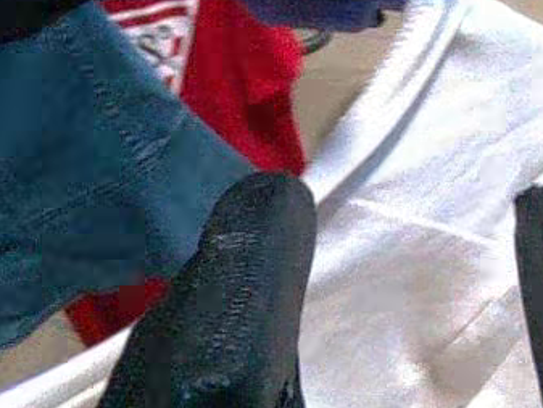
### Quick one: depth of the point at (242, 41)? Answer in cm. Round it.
72

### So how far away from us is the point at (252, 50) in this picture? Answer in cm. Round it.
72

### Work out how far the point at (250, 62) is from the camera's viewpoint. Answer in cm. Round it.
73

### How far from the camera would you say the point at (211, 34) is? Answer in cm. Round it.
70

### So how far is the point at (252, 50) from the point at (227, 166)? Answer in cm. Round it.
17

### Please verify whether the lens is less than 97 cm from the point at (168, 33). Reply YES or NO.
YES

